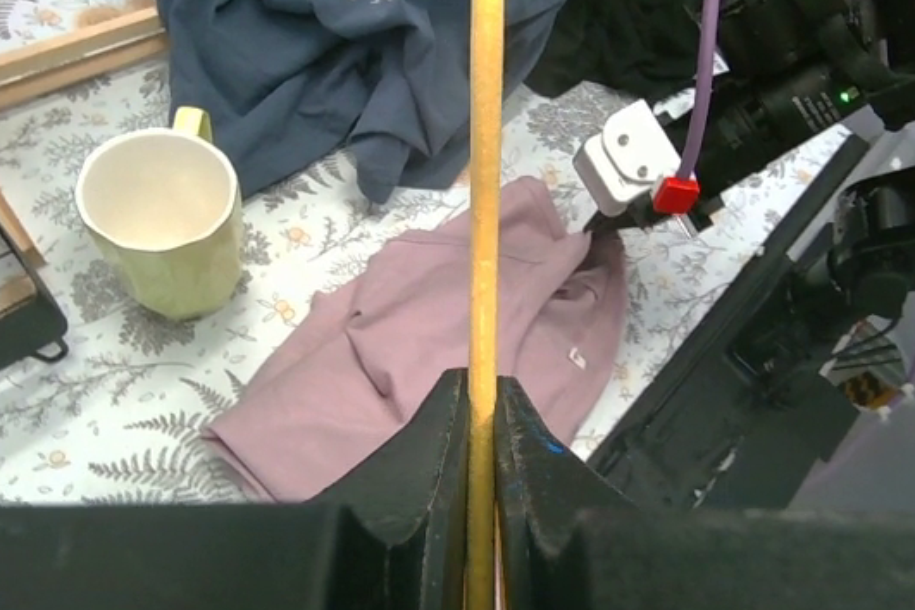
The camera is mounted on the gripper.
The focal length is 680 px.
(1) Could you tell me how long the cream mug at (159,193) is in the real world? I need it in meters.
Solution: Around 0.119 m, longest side.
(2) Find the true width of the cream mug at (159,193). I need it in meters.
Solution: That'd be about 0.079 m.
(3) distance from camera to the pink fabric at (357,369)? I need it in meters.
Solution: Estimated at 0.431 m.
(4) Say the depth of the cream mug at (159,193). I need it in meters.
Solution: I'd say 0.396 m.
